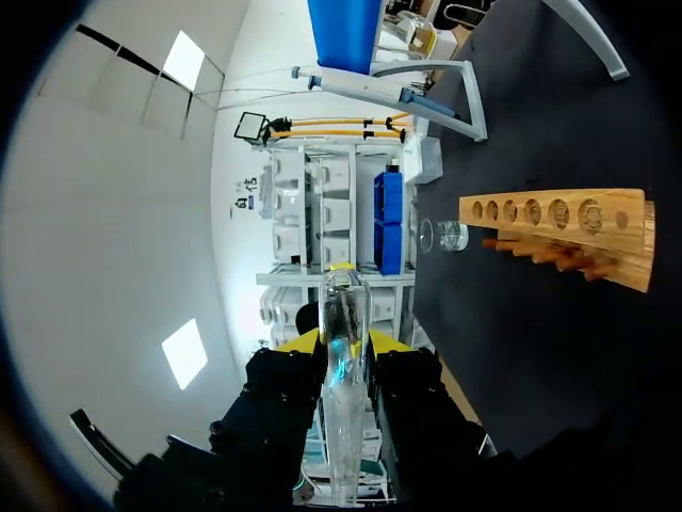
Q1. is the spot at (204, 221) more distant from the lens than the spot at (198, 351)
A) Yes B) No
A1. A)

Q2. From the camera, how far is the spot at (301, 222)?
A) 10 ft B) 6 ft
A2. B)

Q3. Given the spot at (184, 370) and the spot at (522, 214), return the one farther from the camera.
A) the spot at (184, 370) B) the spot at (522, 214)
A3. A)

